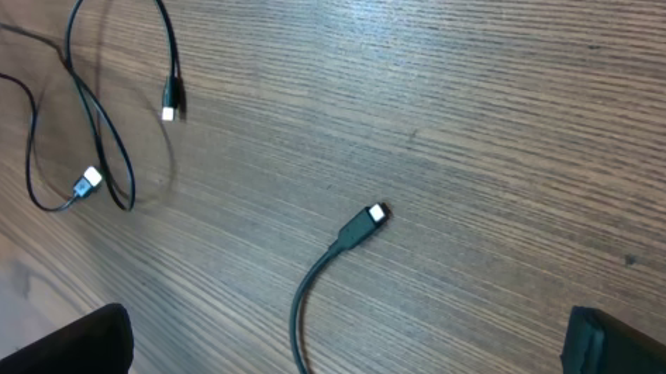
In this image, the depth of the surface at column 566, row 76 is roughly 17.0 cm.
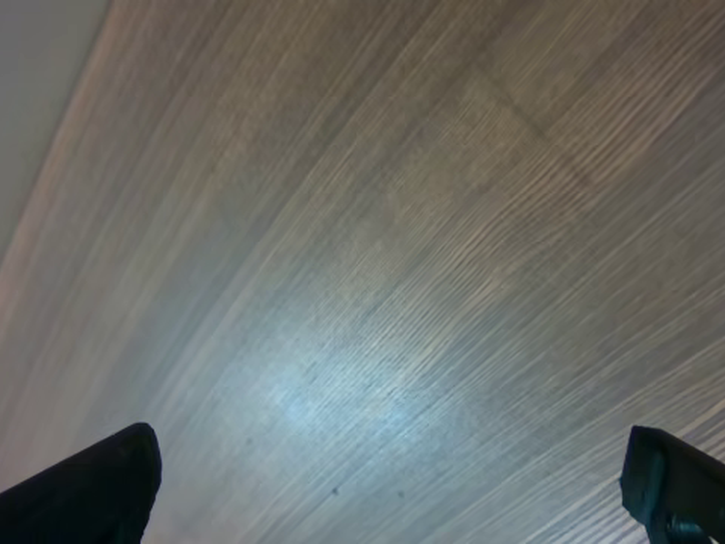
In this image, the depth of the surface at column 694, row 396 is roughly 24.6 cm.
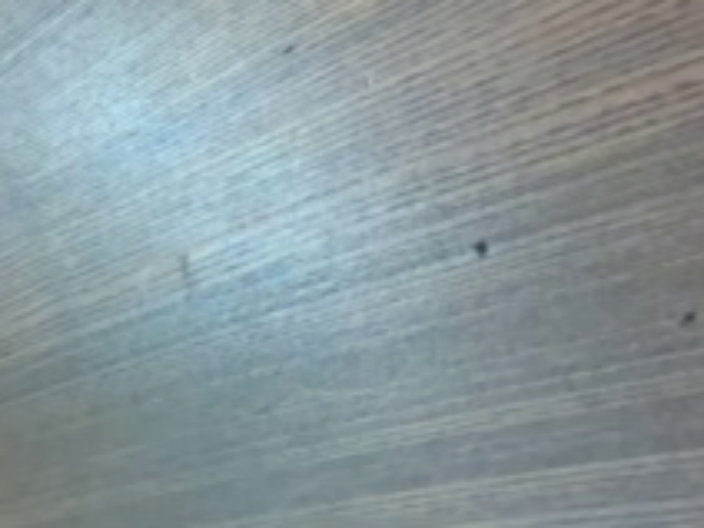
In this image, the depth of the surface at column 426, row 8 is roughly 31.5 cm.
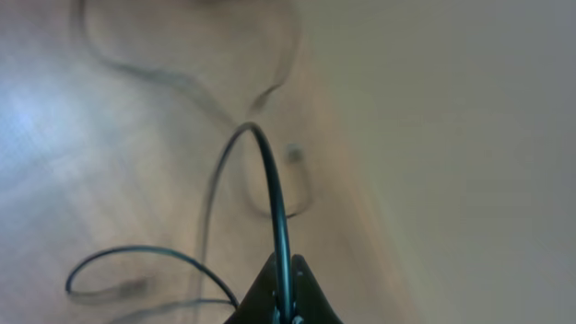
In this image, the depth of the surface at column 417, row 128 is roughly 42.2 cm.
